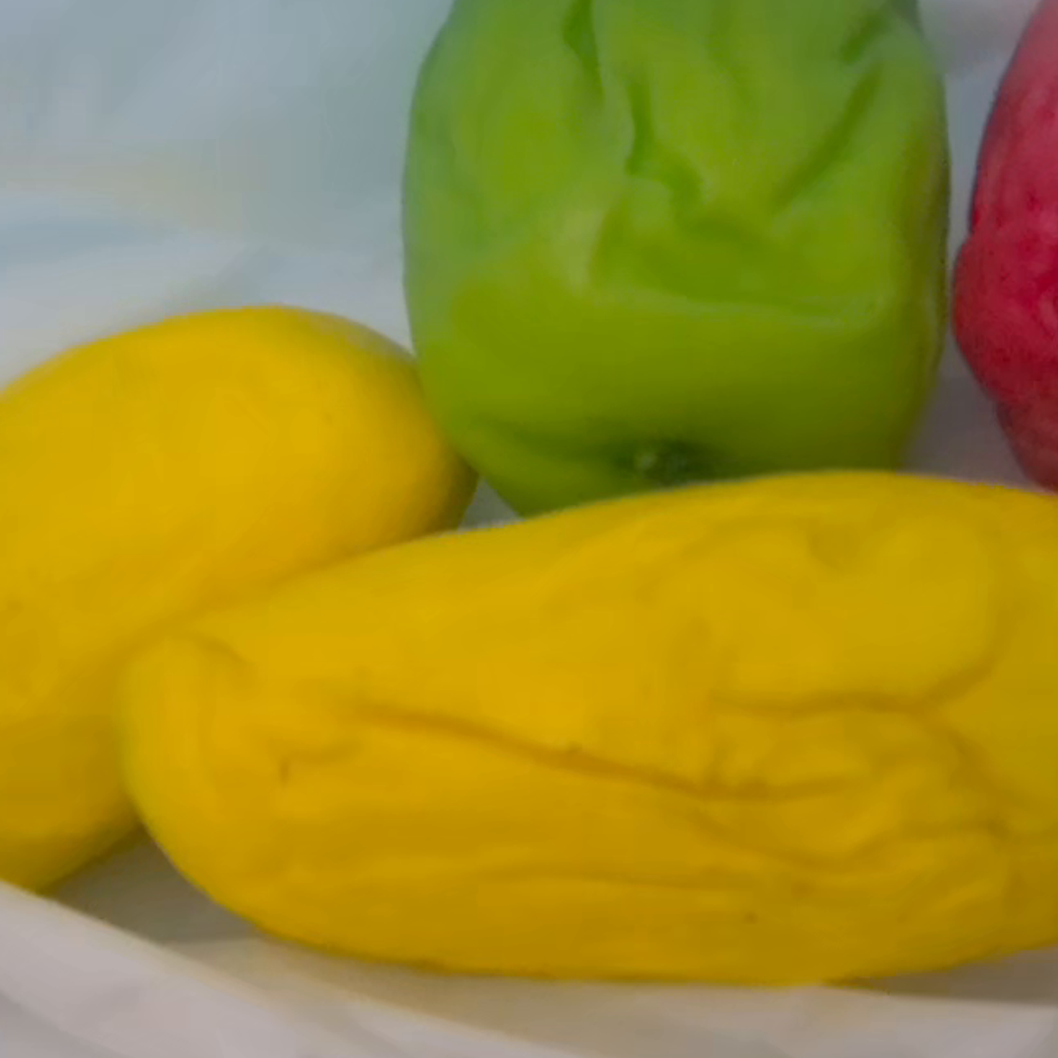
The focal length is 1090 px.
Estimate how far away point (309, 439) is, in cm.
13.4
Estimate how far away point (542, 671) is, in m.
0.098
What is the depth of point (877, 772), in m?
0.093
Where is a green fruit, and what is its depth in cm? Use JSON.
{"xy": [681, 118], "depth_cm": 10.2}
